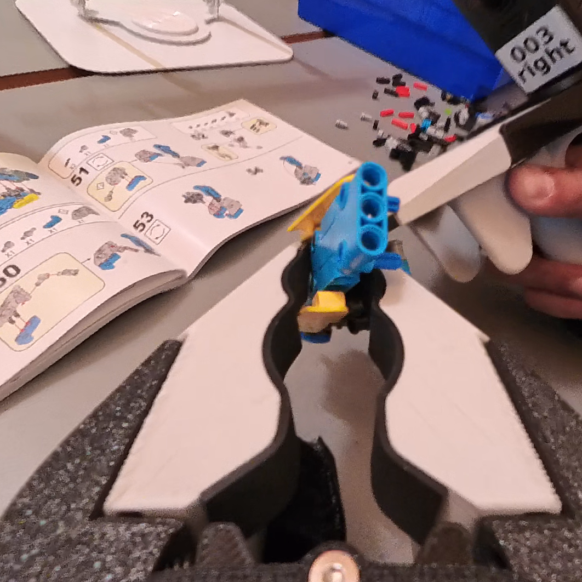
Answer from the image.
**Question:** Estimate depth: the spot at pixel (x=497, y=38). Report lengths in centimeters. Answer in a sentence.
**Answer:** From the lens, the spot at pixel (x=497, y=38) is about 22.5 centimeters away.

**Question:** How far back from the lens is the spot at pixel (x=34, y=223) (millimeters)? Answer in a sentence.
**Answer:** The spot at pixel (x=34, y=223) appears at a camera distance of 225 millimeters.

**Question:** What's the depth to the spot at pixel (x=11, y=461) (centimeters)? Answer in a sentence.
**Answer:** Looking through the camera, the spot at pixel (x=11, y=461) is about 17.3 centimeters away.

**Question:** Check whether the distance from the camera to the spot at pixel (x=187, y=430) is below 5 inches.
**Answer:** yep

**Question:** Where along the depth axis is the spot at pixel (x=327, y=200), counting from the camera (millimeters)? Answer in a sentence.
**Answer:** In camera coordinates, the spot at pixel (x=327, y=200) has a depth of 128 millimeters.

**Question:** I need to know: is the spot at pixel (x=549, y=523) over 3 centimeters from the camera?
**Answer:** yep

